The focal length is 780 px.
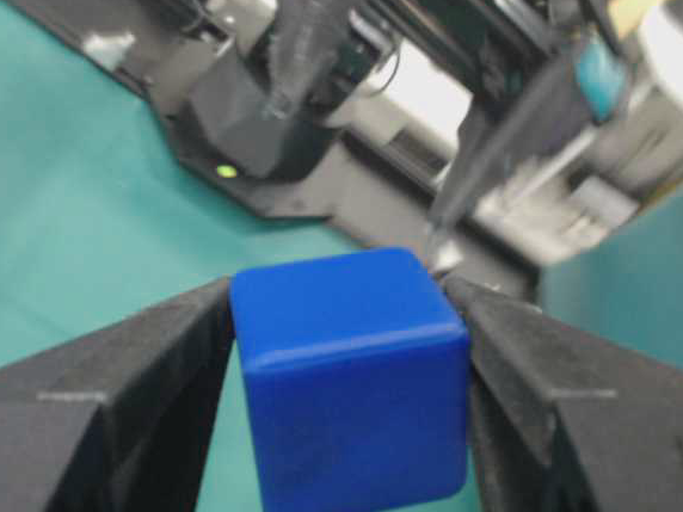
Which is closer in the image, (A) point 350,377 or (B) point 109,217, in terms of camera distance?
(A) point 350,377

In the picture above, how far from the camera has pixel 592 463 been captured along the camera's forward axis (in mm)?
78

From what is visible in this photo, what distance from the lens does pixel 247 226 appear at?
62.0cm

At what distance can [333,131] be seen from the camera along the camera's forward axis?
0.623 meters

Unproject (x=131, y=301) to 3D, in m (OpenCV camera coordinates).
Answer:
(-0.139, 0.030, 0.515)

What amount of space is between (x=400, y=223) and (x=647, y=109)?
1.120 metres

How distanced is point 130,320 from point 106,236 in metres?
0.429

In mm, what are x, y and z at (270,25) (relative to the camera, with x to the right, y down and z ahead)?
(-53, -173, 587)

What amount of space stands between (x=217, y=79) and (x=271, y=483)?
1.650 feet

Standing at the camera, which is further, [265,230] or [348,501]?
[265,230]

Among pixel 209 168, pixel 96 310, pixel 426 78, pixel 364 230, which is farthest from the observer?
pixel 426 78

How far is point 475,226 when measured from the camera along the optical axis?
31.11 inches

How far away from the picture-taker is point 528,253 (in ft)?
2.643

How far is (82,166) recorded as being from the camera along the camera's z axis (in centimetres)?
55.0

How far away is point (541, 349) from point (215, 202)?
526 mm

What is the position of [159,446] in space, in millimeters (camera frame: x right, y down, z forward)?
(-29, 30, 124)

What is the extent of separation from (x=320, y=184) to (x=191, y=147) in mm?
120

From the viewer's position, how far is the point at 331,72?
1.931 ft

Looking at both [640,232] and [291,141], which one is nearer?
[291,141]

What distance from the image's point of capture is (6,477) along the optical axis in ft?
0.258

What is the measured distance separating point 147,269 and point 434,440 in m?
0.432

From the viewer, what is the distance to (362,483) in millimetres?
133

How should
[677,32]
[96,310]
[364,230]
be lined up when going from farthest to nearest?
[677,32] → [364,230] → [96,310]
